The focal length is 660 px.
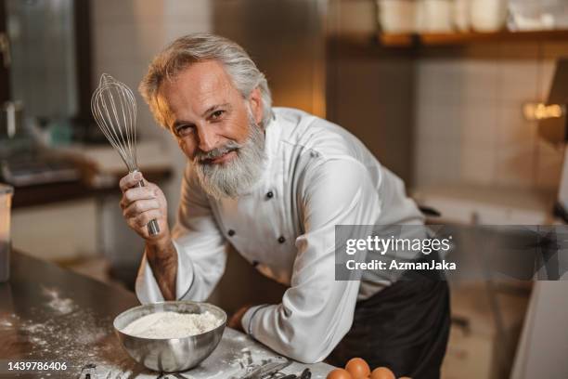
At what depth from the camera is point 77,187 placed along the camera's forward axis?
10.3ft

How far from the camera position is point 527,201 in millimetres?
2807

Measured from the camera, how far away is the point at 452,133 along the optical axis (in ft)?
10.8

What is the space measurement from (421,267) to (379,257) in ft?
0.56

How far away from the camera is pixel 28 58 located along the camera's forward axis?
11.5ft

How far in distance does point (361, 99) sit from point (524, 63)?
0.76 meters

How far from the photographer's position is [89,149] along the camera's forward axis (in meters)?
3.21

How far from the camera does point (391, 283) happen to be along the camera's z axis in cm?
170

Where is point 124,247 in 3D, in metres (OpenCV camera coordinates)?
(-0.85, 0.31, 3.51)

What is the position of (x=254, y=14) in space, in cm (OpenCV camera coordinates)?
(-13, -78, 296)

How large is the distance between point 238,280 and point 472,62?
5.04ft

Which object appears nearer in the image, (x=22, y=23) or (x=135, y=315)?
(x=135, y=315)

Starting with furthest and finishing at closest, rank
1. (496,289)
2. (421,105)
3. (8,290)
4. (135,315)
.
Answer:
(421,105) → (496,289) → (8,290) → (135,315)

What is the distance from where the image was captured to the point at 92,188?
125 inches

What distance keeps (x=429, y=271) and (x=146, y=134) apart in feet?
6.86

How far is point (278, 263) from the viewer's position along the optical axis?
5.22 feet

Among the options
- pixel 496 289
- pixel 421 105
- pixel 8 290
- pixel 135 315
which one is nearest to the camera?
pixel 135 315

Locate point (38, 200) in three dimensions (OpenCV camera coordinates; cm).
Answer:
(-112, 5, 300)

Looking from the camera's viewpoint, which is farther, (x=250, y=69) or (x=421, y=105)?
(x=421, y=105)

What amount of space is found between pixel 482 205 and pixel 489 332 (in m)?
0.51

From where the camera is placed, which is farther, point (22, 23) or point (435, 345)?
point (22, 23)

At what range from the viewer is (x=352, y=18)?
2852 mm

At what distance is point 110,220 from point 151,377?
2.37 metres
